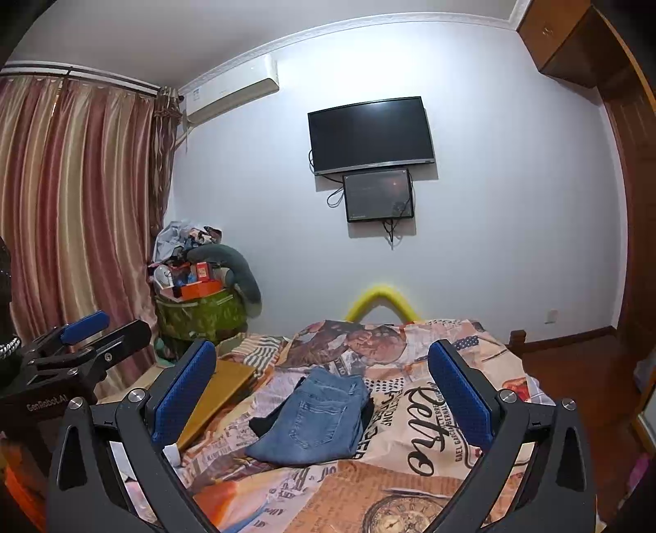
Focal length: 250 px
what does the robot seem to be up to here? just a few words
folding clothes on a bed
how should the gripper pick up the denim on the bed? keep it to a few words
pinch an edge and lift gently
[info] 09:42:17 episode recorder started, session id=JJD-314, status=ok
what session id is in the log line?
the session id is JJD-314.
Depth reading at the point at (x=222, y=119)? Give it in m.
1.67
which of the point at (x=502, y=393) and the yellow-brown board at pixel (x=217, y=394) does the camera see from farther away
yellow-brown board at pixel (x=217, y=394)
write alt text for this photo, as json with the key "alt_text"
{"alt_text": "two robot grippers with blue pads over a bed with folded denim on it, in a bedroom with striped curtains and a wall-mounted tv"}
